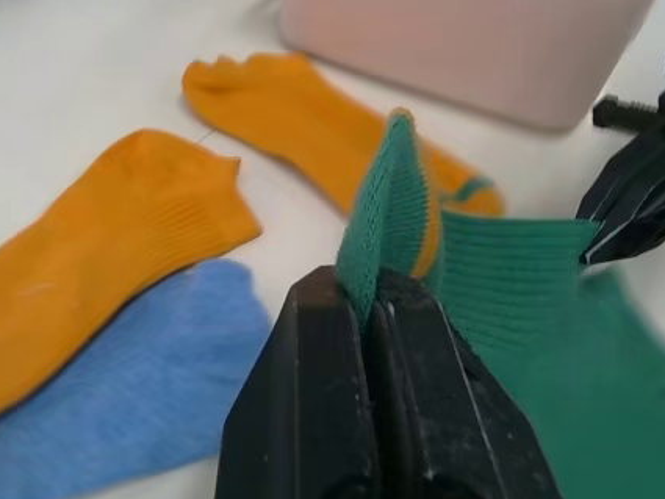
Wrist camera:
<question>Depth estimate for the spot at pixel column 46, row 251, please. Measure in centimeters.</question>
<answer>26.4</answer>
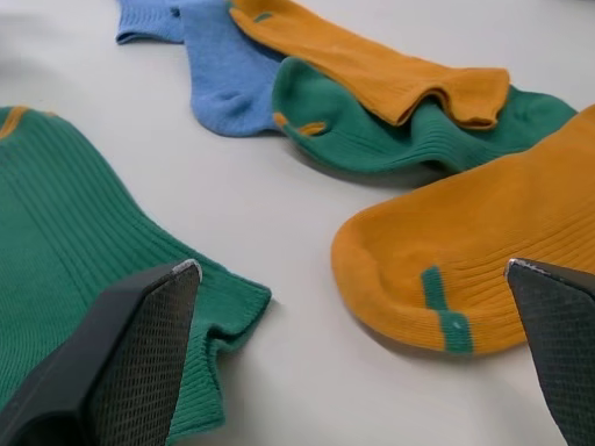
<question>Depth estimate for the spot at pixel column 228, row 258, please. Measure in centimeters.</question>
<answer>17.9</answer>
